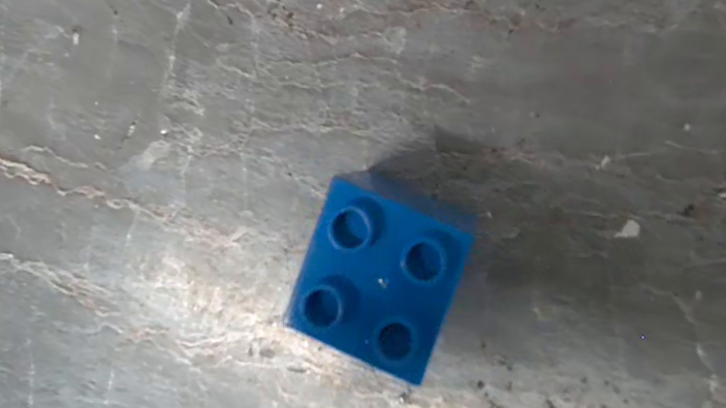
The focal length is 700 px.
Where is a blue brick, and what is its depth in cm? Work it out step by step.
Pixel: (389, 247)
Opposite edges: (310, 246), (451, 301)
Size in pixels = sqrt((451 - 310)^2 + (301 - 246)^2) = 151 px
Real size ≈ 3.1 cm
Depth = focal length * real size / size in pixels = 700 * 3.1 / 151 = 14.4 cm
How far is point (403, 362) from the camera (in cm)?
13.9
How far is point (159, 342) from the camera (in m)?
0.19
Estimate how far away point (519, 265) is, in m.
0.18
